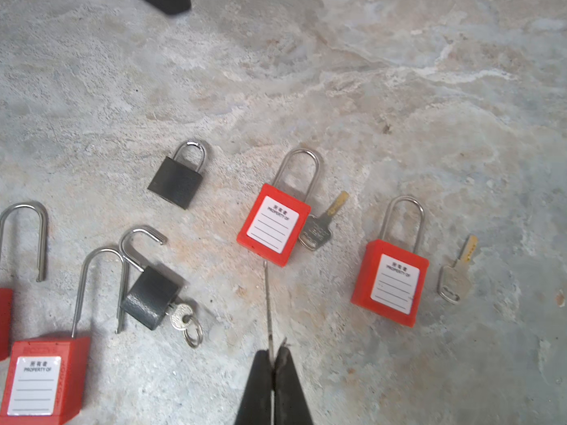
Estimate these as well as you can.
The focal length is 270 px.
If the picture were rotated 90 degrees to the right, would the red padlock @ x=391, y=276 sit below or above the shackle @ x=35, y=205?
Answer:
below
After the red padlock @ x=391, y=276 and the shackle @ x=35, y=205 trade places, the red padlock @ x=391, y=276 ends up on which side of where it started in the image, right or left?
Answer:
left
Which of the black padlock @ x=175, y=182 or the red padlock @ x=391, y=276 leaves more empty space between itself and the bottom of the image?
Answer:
the black padlock
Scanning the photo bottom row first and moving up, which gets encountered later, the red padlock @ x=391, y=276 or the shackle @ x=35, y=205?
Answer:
the shackle
